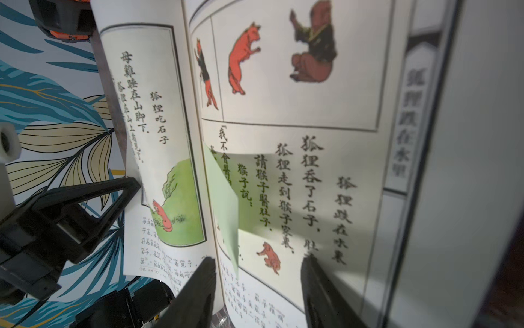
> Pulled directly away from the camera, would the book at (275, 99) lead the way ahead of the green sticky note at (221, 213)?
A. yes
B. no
B
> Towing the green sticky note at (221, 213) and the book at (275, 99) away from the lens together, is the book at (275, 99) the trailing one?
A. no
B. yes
B
